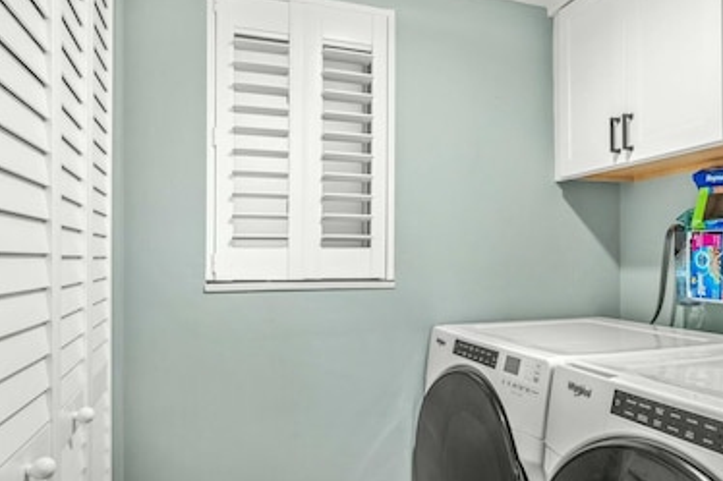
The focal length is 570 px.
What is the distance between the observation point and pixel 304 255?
6.57ft

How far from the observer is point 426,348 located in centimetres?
211

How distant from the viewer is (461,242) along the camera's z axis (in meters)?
2.17

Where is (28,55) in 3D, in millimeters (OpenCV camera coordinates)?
(-512, -287, 958)

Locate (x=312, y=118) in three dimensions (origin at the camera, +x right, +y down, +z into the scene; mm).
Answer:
(-160, -416, 2010)

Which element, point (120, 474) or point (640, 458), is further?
point (120, 474)

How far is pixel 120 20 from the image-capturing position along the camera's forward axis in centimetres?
183

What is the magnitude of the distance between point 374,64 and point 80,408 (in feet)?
4.69

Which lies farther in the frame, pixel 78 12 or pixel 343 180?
pixel 343 180

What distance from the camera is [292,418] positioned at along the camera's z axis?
6.52ft

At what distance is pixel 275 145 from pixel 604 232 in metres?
1.38

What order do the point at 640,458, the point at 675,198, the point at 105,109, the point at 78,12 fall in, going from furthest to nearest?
the point at 675,198 > the point at 105,109 > the point at 78,12 > the point at 640,458

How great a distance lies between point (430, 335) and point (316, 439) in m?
0.55

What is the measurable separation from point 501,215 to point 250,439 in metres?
1.23

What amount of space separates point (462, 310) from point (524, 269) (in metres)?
0.31

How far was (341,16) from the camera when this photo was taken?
6.75ft

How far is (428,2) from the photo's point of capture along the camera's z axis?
216 cm

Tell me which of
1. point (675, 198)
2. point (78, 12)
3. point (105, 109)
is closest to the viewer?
point (78, 12)

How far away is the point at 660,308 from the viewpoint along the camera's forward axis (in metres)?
2.06

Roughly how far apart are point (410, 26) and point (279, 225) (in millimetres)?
886

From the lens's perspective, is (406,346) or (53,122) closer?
(53,122)

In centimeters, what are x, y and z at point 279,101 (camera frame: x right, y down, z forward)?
(-27, -47, 199)

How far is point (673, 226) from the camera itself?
1996 millimetres
